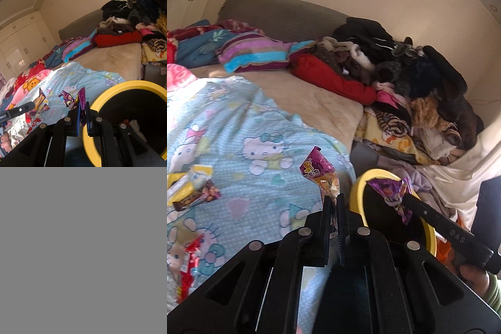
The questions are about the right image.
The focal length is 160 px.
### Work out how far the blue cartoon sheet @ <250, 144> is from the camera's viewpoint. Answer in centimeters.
28.8 centimeters

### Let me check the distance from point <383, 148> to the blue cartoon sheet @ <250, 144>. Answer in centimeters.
81.2 centimeters

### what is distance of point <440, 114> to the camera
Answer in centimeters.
72.5 centimeters

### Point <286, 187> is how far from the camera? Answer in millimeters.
261 millimeters

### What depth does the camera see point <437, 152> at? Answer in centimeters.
80.2 centimeters

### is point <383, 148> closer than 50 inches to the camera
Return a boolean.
True

